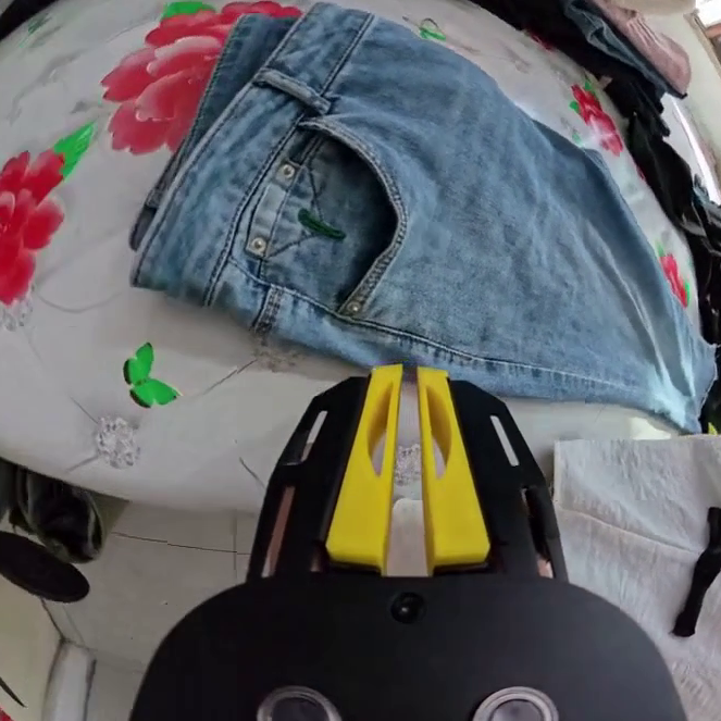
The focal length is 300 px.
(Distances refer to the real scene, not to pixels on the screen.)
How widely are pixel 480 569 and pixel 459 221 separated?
249 millimetres

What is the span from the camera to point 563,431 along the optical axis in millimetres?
299

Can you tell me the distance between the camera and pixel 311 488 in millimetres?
75

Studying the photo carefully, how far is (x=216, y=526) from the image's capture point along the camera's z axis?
0.662 ft

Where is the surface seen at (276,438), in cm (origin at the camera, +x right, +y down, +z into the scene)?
(-6.1, 5.5, 21.3)

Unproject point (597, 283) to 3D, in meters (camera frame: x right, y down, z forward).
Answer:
(0.294, -0.102, 0.303)

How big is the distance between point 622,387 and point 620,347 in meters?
0.059

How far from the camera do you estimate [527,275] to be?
26.5 cm

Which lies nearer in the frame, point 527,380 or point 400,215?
point 400,215

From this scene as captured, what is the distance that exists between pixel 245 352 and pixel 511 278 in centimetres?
23.9

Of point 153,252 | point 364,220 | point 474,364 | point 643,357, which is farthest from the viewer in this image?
point 643,357

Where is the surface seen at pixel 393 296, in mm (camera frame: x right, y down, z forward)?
(23, -47, 218)

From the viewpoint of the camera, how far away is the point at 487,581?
0.046 meters

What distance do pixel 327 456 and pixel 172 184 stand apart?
7.14 inches

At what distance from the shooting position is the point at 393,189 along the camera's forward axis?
19.1 centimetres

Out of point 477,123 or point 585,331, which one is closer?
point 477,123

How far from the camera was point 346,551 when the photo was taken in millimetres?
61

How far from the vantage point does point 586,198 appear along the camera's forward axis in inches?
11.31

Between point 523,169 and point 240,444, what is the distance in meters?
0.357

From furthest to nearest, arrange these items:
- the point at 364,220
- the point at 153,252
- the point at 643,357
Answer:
the point at 643,357, the point at 364,220, the point at 153,252

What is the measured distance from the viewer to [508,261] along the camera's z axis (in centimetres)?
25.5

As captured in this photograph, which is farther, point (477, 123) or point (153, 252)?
point (477, 123)
